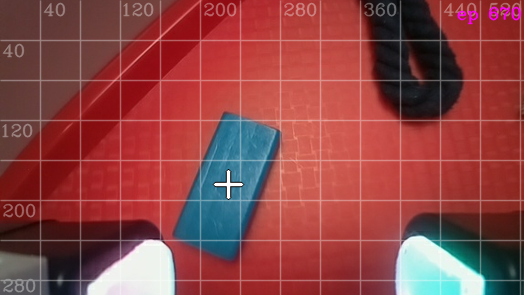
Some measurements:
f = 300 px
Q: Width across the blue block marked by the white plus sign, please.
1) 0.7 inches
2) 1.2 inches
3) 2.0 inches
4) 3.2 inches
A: 2
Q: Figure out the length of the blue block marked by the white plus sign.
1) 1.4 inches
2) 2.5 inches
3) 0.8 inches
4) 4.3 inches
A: 2
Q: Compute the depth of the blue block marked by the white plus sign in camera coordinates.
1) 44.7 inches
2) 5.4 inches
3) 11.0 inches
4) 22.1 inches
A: 2
